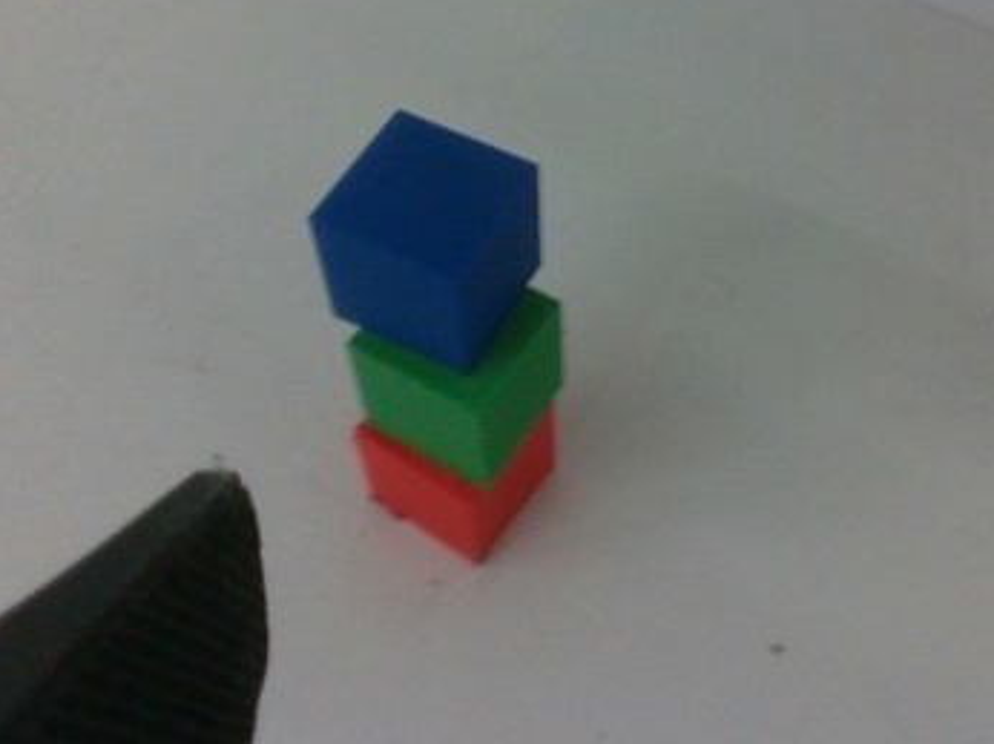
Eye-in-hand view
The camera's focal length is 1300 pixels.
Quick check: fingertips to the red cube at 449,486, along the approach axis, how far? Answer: 27.4 cm
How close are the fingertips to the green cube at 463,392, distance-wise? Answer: 27.8 cm
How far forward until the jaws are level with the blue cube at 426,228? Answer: 24.6 cm
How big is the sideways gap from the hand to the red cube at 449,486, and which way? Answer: 5.1 cm to the left
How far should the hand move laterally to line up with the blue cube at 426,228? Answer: 5.2 cm to the left
